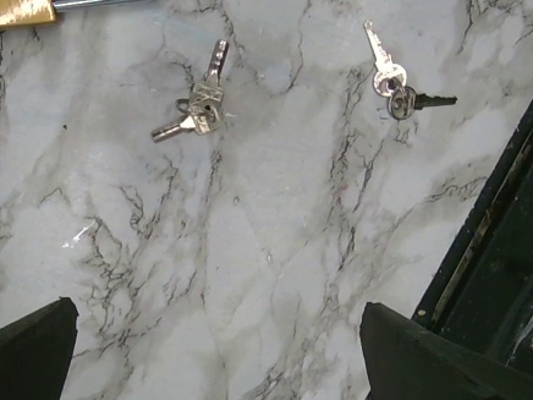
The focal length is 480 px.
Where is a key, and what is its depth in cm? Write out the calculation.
Pixel: (203, 115)
Opposite edges: (190, 91), (223, 115)
Size in pixels = √((223 - 190)² + (115 - 91)²) = 41 px
Actual size ≈ 2.3 cm
Distance from the camera = focal length × actual size / size in pixels = 480 × 2.3 / 41 = 26.9 cm
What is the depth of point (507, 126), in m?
0.306
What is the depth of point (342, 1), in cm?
27.0
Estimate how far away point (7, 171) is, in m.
0.274
